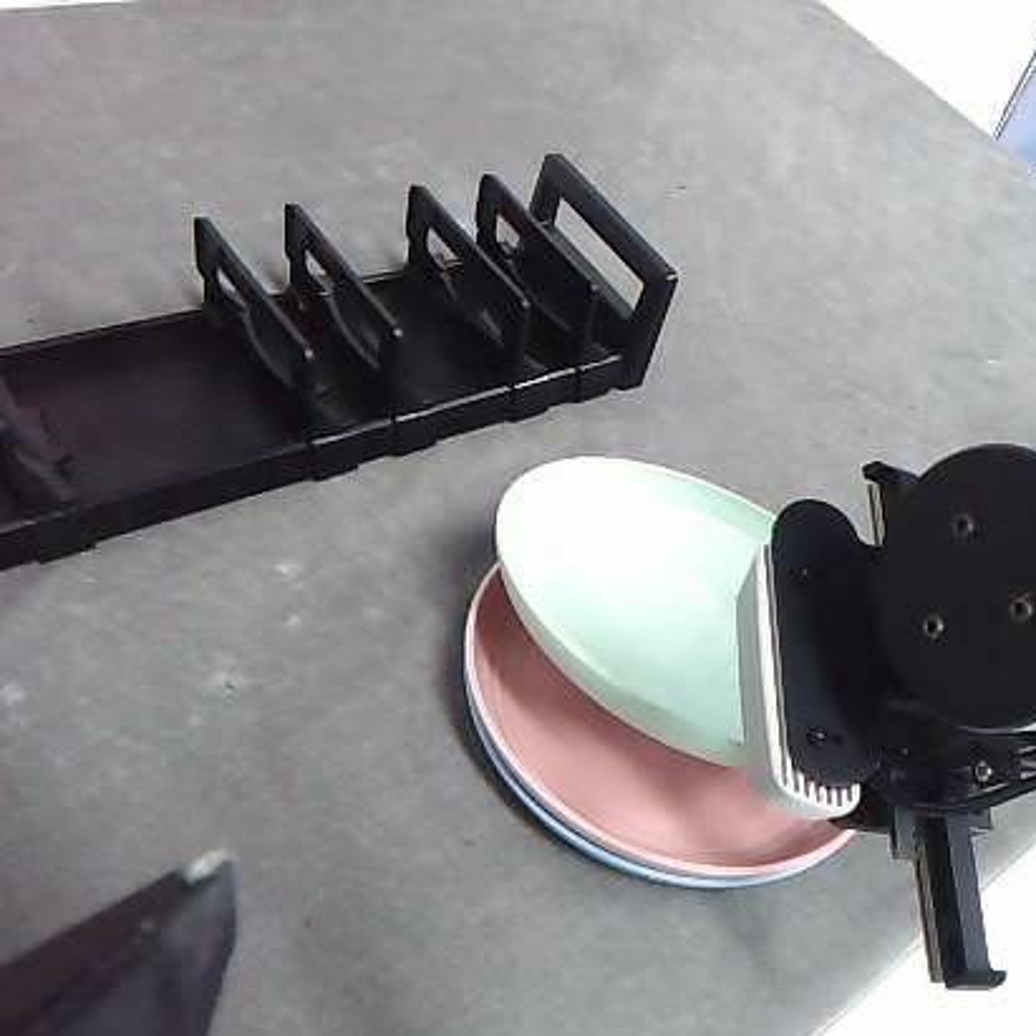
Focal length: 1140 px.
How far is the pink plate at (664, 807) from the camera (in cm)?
48.3
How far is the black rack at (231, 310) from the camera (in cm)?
54.1
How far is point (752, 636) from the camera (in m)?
0.283
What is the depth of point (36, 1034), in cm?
9.0
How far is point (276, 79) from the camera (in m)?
0.777
